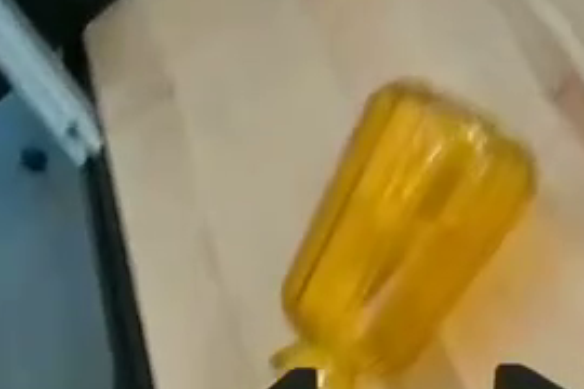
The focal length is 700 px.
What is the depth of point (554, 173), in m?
0.26
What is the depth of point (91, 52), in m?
0.45
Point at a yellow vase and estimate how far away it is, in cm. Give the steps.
Pixel: (431, 189)
Opposite edges: (320, 204), (462, 291)
Apparent size = sqrt((462 - 320)^2 + (291 - 204)^2) = 167 px
Actual size: about 5.8 cm
Depth = focal length * actual size / apparent size = 700 * 5.8 / 167 = 24.3 cm
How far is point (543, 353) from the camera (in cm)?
24.3
